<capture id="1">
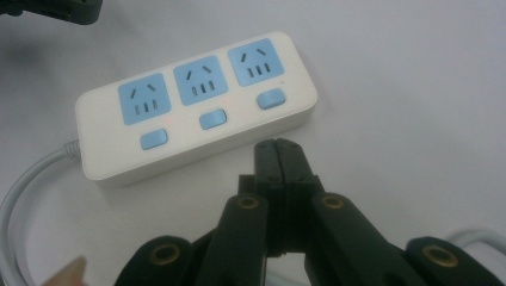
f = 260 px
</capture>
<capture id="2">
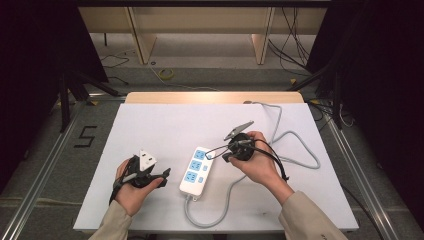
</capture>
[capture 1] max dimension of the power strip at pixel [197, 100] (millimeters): 162
